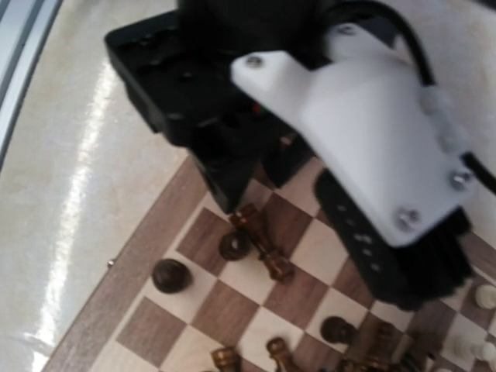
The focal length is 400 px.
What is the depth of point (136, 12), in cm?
28.2
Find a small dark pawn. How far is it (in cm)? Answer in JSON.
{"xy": [235, 247], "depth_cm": 20.6}
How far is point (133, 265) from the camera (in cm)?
21.9
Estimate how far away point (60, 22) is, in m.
0.27
